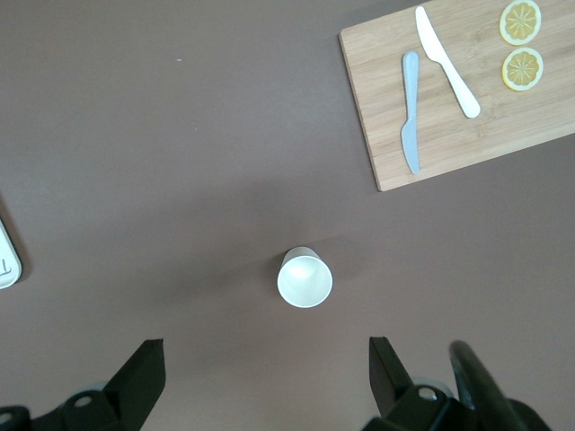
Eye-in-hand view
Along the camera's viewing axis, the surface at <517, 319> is 598mm out.
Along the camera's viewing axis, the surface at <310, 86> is 509mm out.
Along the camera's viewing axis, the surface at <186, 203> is 538mm out.
